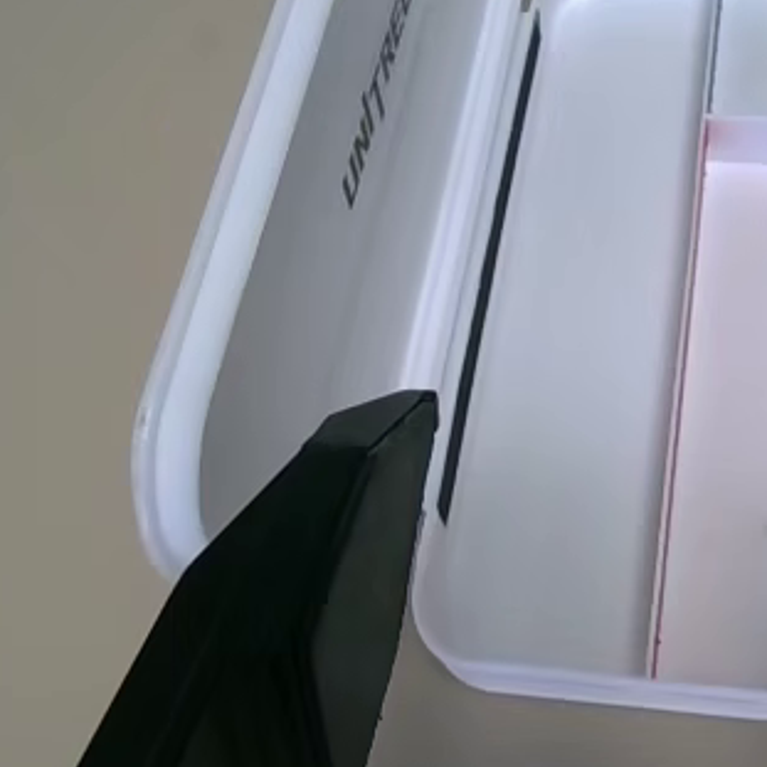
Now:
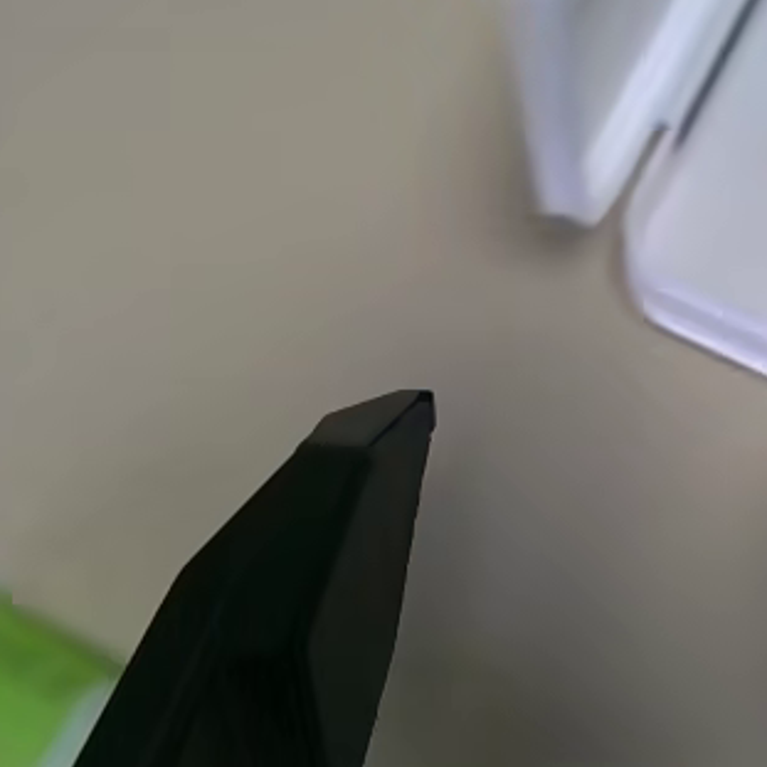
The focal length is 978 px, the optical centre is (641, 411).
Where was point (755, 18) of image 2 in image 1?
[479, 376]
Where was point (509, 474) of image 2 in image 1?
out of view
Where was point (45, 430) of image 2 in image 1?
out of view
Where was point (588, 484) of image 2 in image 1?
out of view
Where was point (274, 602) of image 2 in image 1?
on the gripper
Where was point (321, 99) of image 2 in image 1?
[106, 588]
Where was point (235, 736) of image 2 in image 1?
on the gripper
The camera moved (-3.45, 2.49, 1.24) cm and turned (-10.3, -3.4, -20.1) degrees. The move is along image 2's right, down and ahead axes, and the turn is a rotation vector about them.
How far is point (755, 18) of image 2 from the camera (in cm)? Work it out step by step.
In image 1: (479, 376)
Lens distortion: small
Without the rotation = (479, 376) rotated by (10.3, 3.4, 20.1) degrees = (587, 156)
Shift in x = 587 − 755 = -168 px
Pixels from centre = 587 − 641 = -54 px
Depth = (focal length × move right − pixels from centre × move ahead) ÷ shift = (978 × (-3.45) − (-54) × 1.24) ÷ (-168) = (-3374.1 − (-66.96)) ÷ (-168) = -3307.14 ÷ (-168) = 19.7 cm
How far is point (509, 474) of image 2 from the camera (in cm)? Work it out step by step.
In image 1: out of view, so can't triangulate
Depth ≈ 17.5 cm
